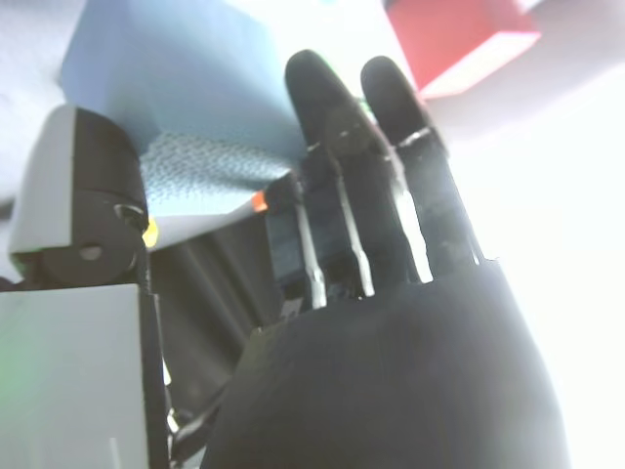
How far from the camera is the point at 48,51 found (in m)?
0.140

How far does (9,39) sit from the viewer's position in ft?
0.415

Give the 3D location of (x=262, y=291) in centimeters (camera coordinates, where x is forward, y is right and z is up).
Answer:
(94.5, -21.2, -12.4)

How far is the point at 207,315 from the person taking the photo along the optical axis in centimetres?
86.8

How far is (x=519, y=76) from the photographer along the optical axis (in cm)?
44.9

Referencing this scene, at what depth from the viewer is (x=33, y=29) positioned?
0.418ft

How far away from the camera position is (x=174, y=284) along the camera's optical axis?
0.850 meters

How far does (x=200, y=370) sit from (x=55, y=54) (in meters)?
0.827

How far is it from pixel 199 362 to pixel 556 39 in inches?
37.43

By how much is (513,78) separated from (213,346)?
0.864 meters

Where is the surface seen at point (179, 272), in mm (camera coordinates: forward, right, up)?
(861, -415, -60)

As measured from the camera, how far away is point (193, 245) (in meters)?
0.893

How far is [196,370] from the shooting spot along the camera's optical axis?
2.716 feet

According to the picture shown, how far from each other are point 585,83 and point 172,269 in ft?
3.034

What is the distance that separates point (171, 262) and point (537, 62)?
878 mm

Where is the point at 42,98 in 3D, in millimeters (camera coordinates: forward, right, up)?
(166, -154, 80)

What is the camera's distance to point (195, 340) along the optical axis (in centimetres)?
84.3
